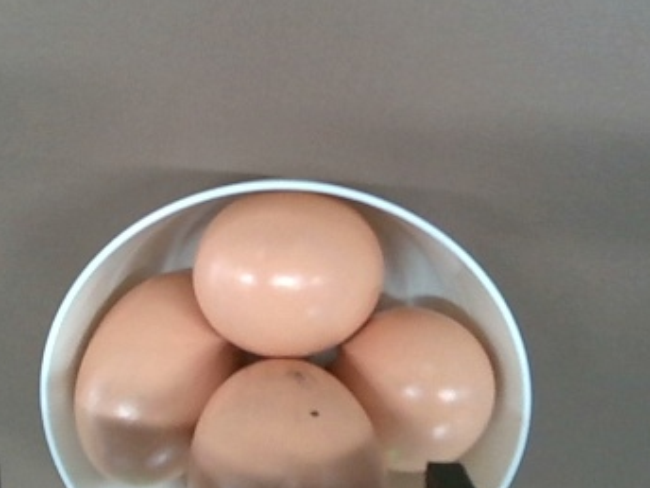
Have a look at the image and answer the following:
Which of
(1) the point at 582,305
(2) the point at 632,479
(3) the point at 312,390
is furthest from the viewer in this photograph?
(2) the point at 632,479

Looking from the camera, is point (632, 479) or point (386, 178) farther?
point (632, 479)

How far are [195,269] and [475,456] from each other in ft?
0.29

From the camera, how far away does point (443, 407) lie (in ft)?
0.59

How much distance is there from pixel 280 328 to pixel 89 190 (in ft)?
0.25

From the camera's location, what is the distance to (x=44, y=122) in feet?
0.65

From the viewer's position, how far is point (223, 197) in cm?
18.9

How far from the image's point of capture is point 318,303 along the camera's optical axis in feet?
0.55

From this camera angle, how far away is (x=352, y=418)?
0.538 ft

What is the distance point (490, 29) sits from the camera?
194 millimetres

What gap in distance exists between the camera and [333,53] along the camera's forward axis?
19.4 cm

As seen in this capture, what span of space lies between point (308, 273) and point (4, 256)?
0.10m

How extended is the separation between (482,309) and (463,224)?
0.110ft

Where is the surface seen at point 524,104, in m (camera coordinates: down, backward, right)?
(-0.038, -0.201, 0.054)

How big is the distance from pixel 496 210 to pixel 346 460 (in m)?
0.09

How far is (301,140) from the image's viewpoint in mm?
202

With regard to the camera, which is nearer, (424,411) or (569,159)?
(424,411)

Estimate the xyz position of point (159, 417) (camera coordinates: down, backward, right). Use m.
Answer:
(0.042, -0.175, -0.040)

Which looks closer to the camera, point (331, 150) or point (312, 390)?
point (312, 390)

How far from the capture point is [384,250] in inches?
7.57

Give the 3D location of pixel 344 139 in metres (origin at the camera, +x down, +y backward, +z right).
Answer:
(-0.029, -0.202, 0.005)

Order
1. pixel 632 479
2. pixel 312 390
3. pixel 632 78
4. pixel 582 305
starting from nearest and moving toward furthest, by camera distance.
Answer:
pixel 312 390 → pixel 632 78 → pixel 582 305 → pixel 632 479

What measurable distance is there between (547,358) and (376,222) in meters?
0.08
